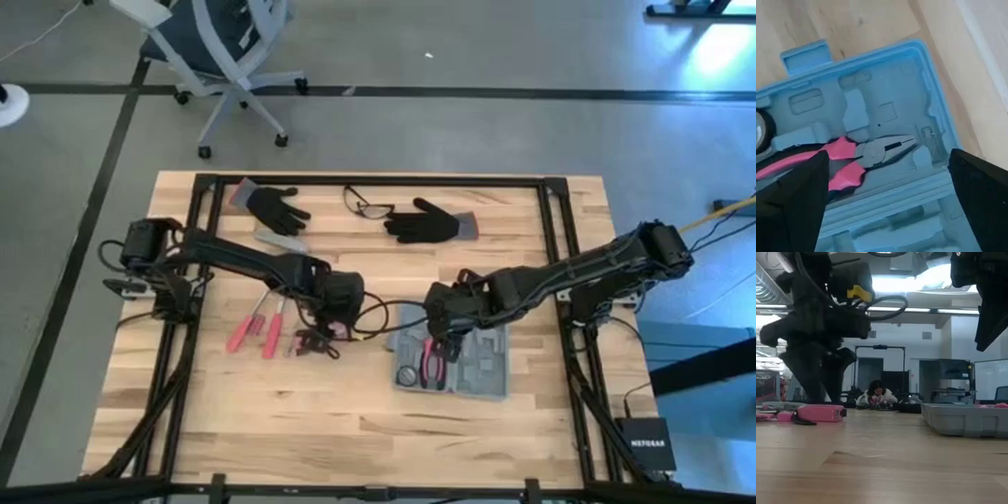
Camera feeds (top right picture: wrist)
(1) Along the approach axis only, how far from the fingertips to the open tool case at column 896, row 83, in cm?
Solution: Approximately 12 cm
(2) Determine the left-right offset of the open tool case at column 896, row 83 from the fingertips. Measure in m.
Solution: Right by 0.01 m
